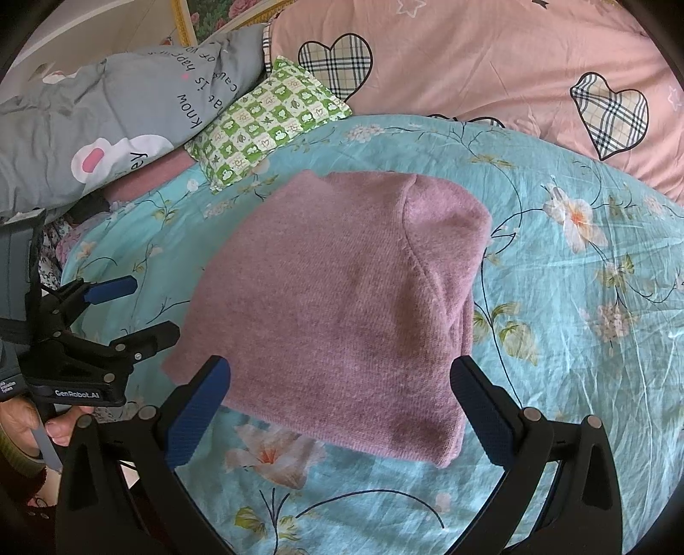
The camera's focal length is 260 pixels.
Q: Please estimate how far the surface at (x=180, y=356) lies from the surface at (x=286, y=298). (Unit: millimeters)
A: About 107 millimetres.
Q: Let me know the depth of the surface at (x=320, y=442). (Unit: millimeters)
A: 152 millimetres or so.
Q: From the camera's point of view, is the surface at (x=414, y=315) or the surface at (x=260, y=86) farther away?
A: Probably the surface at (x=260, y=86).
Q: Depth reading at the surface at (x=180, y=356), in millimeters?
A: Roughly 181 millimetres.
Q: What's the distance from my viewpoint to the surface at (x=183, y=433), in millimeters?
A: It's roughly 61 millimetres from the lens.
